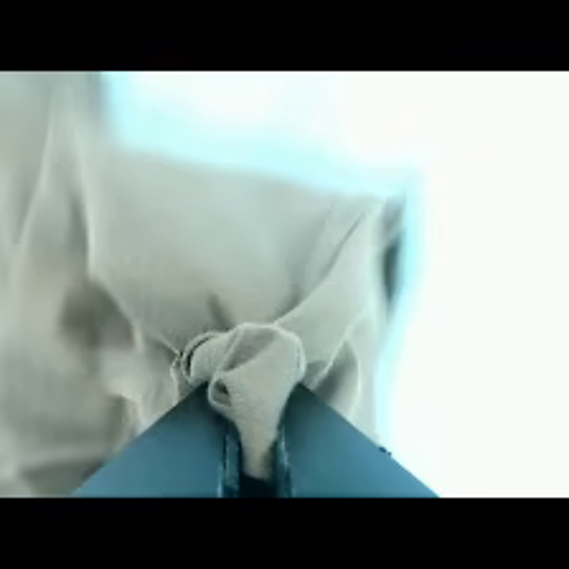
How far off is the point at <567, 156> from whoever took this picture?
1) 492 millimeters
2) 330 millimeters
-> 2
